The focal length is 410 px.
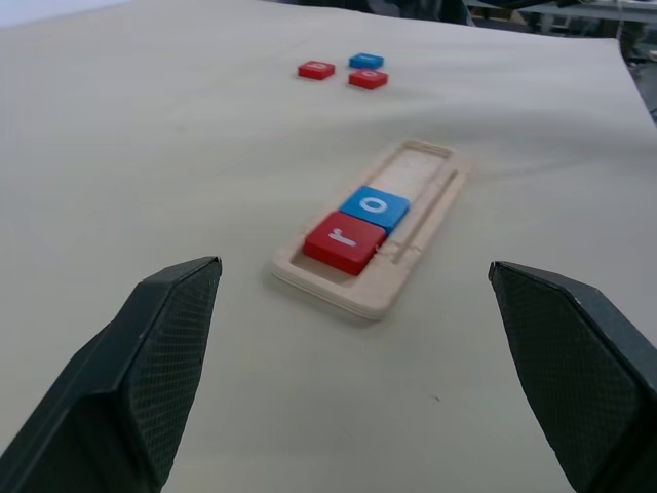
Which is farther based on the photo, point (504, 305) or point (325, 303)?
point (325, 303)

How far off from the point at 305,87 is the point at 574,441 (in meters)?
0.412

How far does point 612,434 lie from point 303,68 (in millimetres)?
447

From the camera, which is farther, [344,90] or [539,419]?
[344,90]

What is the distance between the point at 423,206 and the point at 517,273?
14.5 cm

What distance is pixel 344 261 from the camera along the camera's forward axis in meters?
0.188

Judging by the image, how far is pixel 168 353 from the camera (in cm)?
6.9

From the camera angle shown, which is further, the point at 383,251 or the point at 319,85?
the point at 319,85

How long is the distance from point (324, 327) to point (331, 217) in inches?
2.54

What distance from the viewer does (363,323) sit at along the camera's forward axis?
0.176 m

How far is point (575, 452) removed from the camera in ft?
0.226

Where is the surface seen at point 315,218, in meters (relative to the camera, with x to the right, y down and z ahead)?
(-0.007, -0.017, 0.221)

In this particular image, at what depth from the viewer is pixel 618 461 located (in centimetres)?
6.1

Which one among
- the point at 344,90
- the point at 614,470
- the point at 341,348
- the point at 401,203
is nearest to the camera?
the point at 614,470

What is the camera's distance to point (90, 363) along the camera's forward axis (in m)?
0.060

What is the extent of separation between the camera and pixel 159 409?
0.216 ft

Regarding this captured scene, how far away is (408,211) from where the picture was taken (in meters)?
0.227

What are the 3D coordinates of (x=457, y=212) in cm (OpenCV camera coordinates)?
(8.1, -2.3, 25.3)

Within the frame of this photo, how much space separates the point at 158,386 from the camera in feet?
0.215

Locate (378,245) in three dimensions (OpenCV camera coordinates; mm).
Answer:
(25, -1, 198)

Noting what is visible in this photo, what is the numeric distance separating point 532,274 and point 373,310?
0.311ft

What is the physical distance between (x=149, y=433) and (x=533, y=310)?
2.95 inches

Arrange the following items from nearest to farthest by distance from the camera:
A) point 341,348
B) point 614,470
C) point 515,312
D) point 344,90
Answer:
point 614,470 → point 515,312 → point 341,348 → point 344,90
